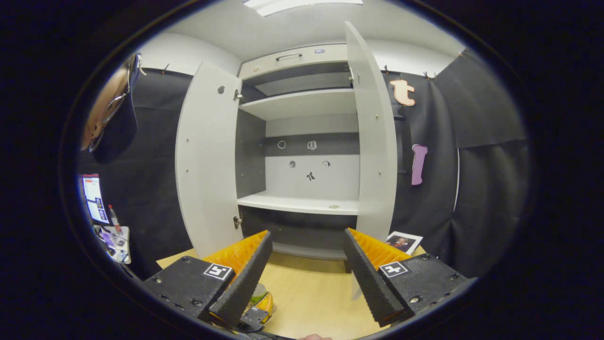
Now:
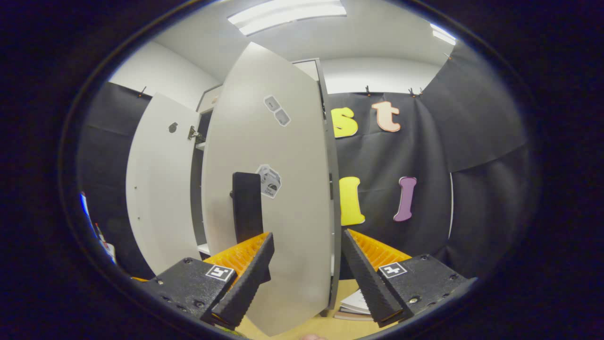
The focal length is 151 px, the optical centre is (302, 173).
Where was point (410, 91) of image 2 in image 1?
[425, 74]
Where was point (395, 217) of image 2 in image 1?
[408, 181]
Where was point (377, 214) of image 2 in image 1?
hidden
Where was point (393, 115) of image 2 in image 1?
[409, 92]
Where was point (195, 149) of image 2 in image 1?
[239, 110]
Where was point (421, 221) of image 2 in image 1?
[430, 188]
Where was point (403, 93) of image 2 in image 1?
[418, 75]
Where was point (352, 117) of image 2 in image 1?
hidden
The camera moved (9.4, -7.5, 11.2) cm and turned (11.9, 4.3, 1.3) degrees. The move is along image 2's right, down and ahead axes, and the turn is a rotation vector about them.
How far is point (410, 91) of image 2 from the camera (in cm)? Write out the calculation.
Same point in image 1: (425, 74)
Lens distortion: too large to triangulate
Depth ≈ 79.2 cm
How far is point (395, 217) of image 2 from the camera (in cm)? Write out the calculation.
Same point in image 1: (408, 181)
Lens distortion: too large to triangulate
Depth ≈ 71.3 cm
